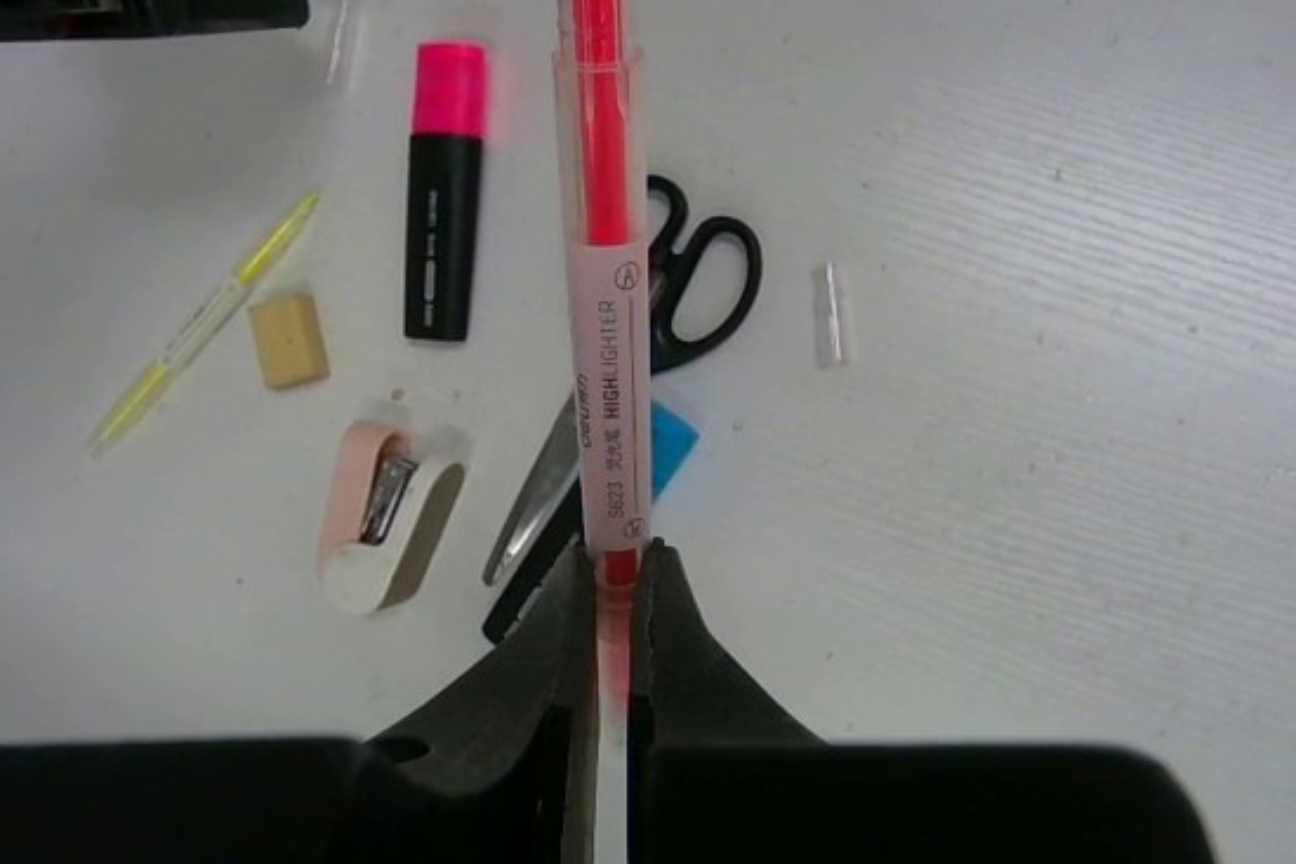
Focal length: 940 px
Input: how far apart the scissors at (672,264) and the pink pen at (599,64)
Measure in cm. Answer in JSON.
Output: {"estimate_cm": 21.5}
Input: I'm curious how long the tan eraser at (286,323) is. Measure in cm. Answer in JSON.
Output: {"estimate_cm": 3.4}
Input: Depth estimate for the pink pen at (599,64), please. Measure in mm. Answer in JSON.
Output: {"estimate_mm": 104}
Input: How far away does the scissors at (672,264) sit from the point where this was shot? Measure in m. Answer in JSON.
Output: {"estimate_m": 0.317}
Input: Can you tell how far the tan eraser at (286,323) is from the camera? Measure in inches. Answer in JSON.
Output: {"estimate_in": 13.6}
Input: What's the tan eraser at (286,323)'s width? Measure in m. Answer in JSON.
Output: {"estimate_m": 0.023}
